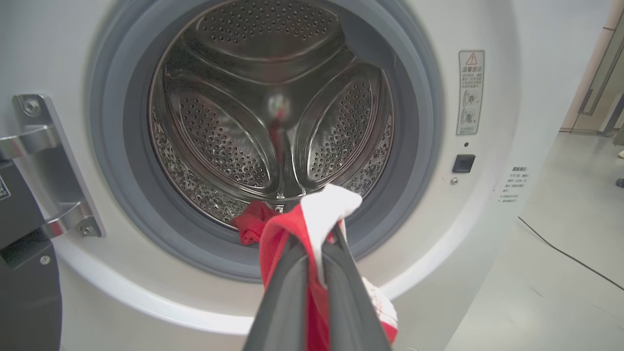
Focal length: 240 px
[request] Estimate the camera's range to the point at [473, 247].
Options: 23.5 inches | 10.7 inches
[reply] 10.7 inches
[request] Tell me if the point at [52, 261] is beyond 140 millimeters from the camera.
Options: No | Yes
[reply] Yes
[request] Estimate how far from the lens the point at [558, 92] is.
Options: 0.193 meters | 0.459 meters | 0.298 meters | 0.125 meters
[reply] 0.193 meters
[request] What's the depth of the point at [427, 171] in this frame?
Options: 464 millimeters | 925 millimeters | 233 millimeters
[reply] 233 millimeters
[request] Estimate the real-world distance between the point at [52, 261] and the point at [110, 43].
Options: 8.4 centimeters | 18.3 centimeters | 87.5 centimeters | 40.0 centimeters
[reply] 18.3 centimeters
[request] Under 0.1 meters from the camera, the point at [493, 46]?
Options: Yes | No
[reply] No
